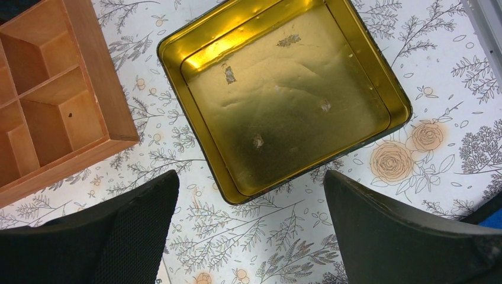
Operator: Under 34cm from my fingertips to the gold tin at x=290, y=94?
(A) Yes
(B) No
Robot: A
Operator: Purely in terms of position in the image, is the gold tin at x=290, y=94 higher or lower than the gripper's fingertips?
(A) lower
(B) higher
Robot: B
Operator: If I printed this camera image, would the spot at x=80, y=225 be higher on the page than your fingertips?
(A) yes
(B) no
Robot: B
